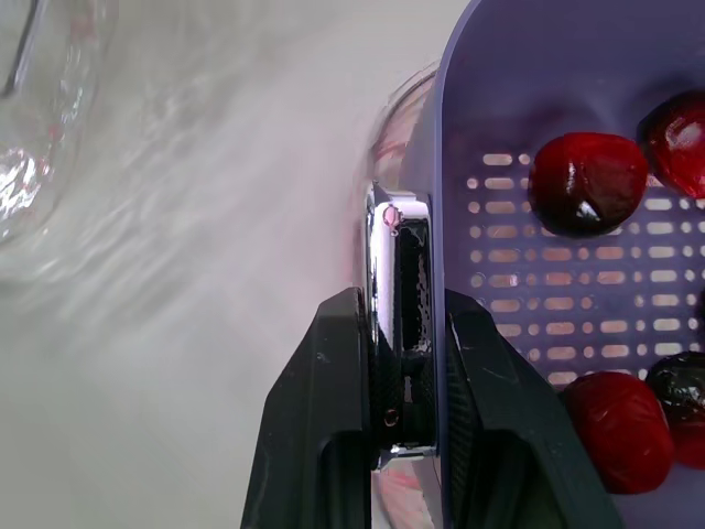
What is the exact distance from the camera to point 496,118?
0.137m

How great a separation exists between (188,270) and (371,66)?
0.122m

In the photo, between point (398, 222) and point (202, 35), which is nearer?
point (398, 222)

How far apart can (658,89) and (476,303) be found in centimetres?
11.4

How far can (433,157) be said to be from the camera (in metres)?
0.073

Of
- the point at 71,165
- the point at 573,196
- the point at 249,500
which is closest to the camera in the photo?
the point at 249,500

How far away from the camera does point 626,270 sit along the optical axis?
0.475 feet

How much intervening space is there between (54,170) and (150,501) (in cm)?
13.7

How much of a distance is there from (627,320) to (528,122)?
74 millimetres

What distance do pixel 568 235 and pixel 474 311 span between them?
0.079 metres

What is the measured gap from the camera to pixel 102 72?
175mm

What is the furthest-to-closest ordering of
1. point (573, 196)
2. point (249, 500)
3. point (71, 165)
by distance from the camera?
1. point (71, 165)
2. point (573, 196)
3. point (249, 500)

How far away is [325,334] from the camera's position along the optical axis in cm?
7.1

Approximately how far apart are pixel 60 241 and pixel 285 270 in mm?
90

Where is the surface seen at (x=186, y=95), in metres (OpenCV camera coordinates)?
(-0.071, -0.073, 0.183)

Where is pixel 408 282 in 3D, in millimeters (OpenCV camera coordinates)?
(9, 3, 72)

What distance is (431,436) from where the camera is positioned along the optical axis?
7.1 cm

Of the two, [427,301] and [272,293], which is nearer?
[427,301]

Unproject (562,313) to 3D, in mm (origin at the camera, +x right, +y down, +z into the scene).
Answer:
(70, 15, 143)

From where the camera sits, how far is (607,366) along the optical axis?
0.467ft

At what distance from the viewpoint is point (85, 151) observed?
17.3 centimetres

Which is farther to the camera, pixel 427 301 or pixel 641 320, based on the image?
pixel 641 320

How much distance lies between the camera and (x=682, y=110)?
0.437 ft
